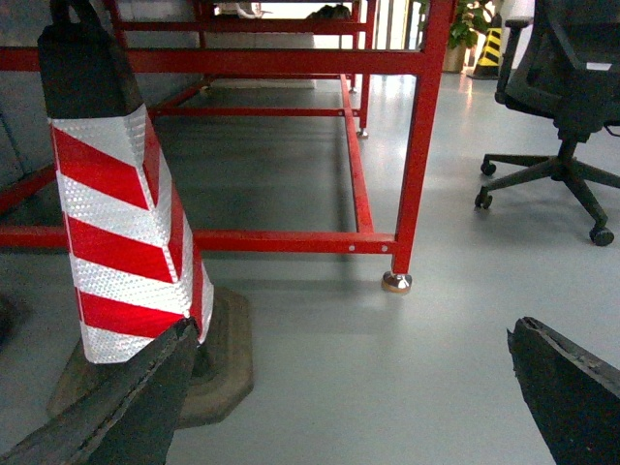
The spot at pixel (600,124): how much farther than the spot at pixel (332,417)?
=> Around 41.0 cm.
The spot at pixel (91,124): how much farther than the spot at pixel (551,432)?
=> Around 44.4 cm.
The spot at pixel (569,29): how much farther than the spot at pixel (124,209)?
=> Around 54.1 cm.
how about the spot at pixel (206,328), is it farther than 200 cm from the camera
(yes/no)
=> No.
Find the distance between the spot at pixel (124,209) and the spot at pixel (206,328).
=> Around 28.8 cm.
